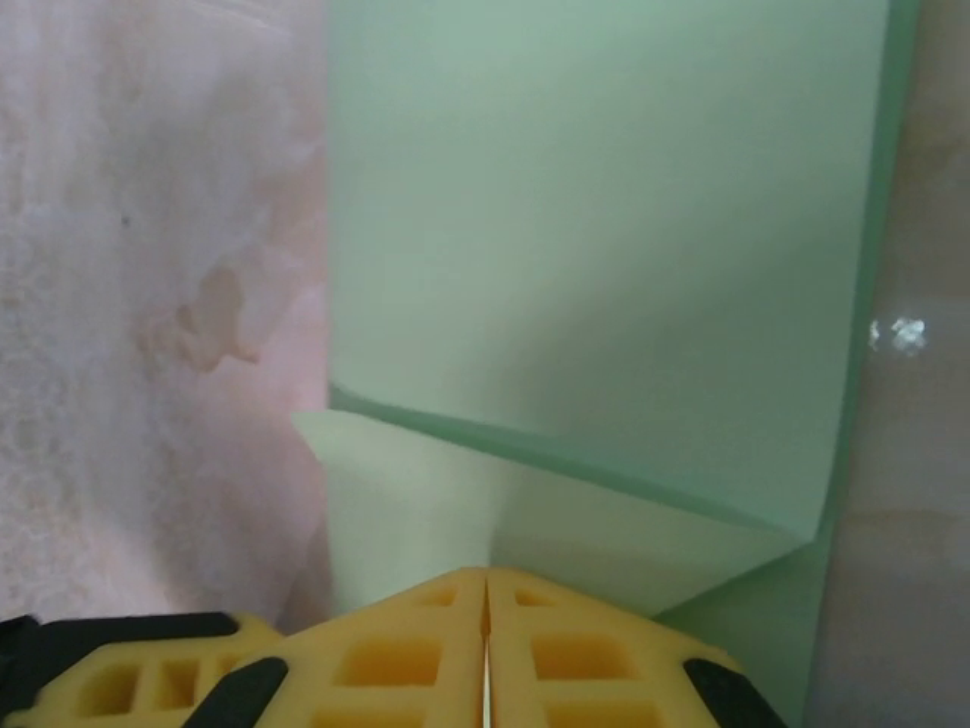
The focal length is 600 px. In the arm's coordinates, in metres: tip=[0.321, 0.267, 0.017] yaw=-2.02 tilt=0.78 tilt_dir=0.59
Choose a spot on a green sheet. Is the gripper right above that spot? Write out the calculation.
Green sheet: pixel (608, 211)
Spot straight below the gripper: (518, 580)
Gap right in the picture ~ 0.017 m
Gap up in the picture ~ 0.058 m
Picture right, in the arm's axes = (cos(yaw), sin(yaw)) = (cos(-2.02), sin(-2.02)) = (-0.434, -0.901)
Picture up, in the arm's axes = (-sin(yaw), cos(yaw)) = (0.901, -0.434)
Move = gap right * picture right + gap up * picture up = 0.017 * (-0.434, -0.901) + 0.058 * (0.901, -0.434) = (0.045, -0.040) m
Goal = tip + move = (0.321, 0.267) + (0.045, -0.040) = (0.366, 0.227) m
Distance to move = sqrt(0.045**2 + (-0.040)**2) = 0.060 m
Lined up (within 0.02 m)? 0.060 >= 0.02, so no
